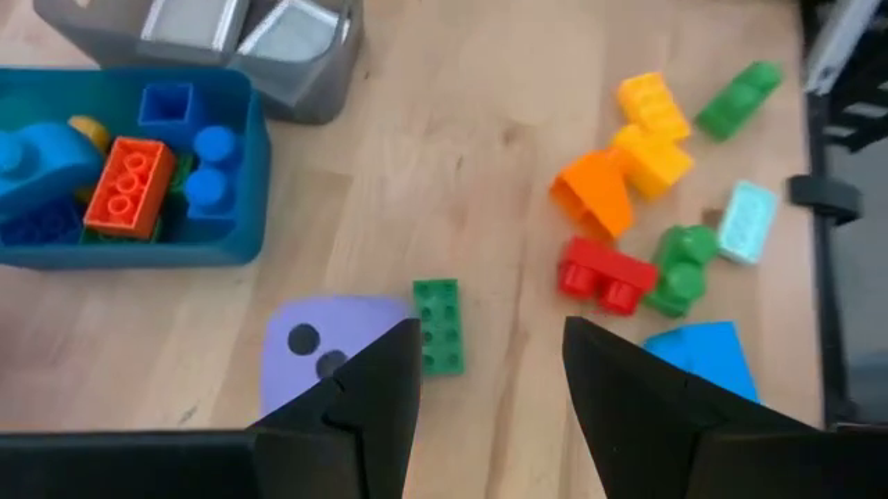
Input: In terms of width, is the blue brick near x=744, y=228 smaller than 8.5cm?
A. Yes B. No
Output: A. Yes
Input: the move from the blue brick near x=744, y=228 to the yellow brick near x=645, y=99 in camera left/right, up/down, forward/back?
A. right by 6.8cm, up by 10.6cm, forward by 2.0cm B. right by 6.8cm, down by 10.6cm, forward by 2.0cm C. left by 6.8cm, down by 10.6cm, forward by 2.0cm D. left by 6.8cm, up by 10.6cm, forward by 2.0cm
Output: D. left by 6.8cm, up by 10.6cm, forward by 2.0cm
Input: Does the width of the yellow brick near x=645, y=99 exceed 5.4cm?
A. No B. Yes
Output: A. No
